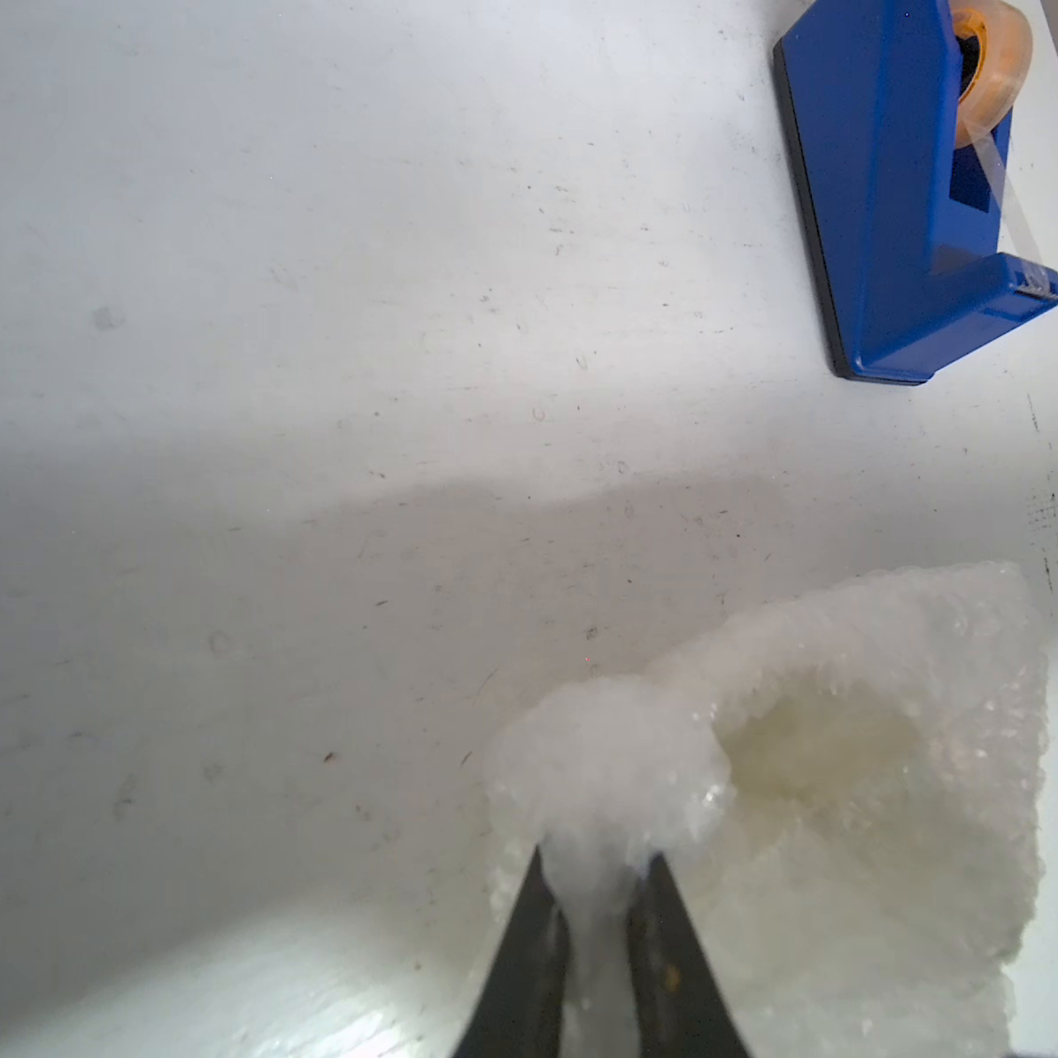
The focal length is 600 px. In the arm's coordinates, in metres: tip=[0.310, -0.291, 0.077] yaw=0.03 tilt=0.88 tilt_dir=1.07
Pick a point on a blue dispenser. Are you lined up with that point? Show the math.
Blue dispenser: at (905, 202)
Going straight down, the gripper lands at: (463, 801)
Error right in the image ≈ 0.143 m
Error up in the image ≈ 0.191 m
Image right, in the arm's axes = (cos(yaw), sin(yaw)) = (cos(0.03), sin(0.03)) = (1.000, 0.030)
Image up, in the arm's axes = (-sin(yaw), cos(yaw)) = (-0.030, 1.000)
Move = error right * image right + error up * image up = 0.143 * (1.000, 0.030) + 0.191 * (-0.030, 1.000) = (0.137, 0.195) m
New position = tip + move = (0.310, -0.291) + (0.137, 0.195) = (0.447, -0.096) m
Distance to move = sqrt(0.137^2 + 0.195^2) = 0.238 m
Lined up (within 0.02 m)? 0.238 >= 0.02, so no
